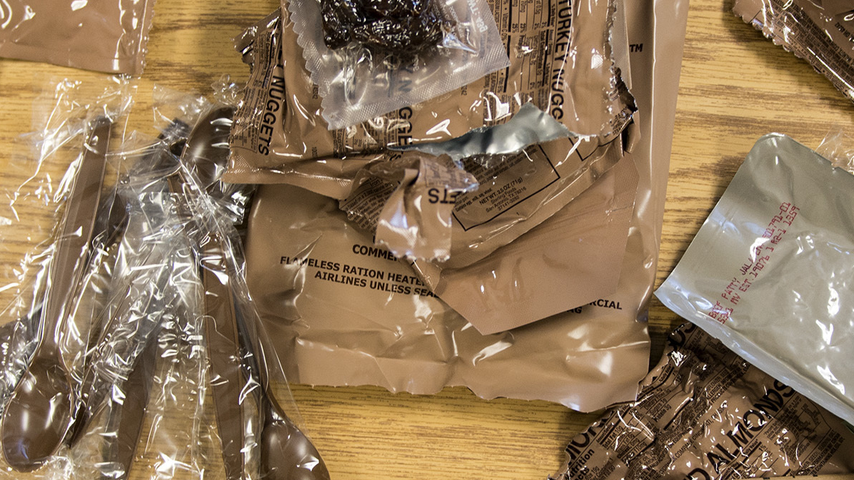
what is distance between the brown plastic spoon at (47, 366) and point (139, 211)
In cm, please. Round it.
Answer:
9 cm
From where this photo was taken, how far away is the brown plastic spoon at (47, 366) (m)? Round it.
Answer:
0.66 m
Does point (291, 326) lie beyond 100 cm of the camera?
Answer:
no
